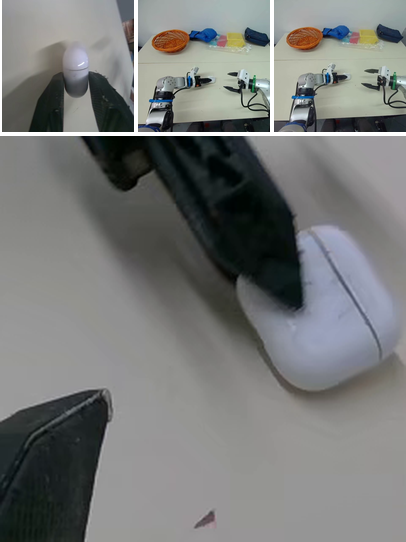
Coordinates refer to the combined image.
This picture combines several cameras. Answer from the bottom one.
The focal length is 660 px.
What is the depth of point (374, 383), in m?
0.222
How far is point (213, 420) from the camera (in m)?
0.201
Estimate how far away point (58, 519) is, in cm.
8.1
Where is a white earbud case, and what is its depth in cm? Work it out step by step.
Position in the image: (327, 331)
Edge pixels: (261, 342), (378, 277)
Span in the image = sqrt((378 - 261)^2 + (342 - 277)^2) = 134 px
Real span ≈ 4.7 cm
Distance = focal length * real span / span in the image = 660 * 4.7 / 134 = 23.1 cm
